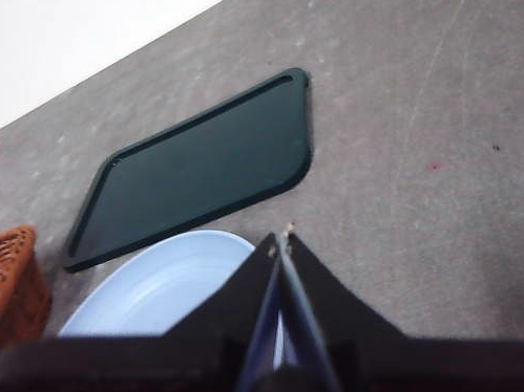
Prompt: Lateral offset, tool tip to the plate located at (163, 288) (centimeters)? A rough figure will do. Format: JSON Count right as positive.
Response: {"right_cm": -9}

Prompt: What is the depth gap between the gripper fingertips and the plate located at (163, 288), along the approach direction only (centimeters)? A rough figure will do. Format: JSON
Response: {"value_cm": 19}

